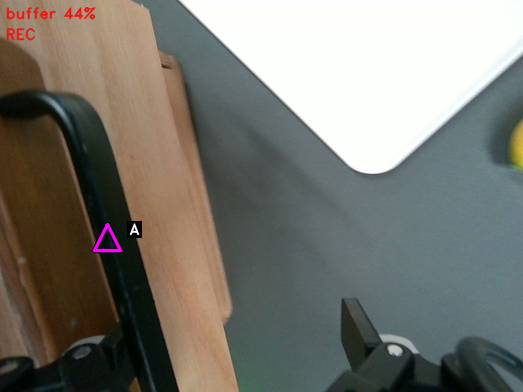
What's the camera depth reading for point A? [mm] 104mm from the camera.
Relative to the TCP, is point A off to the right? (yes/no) No
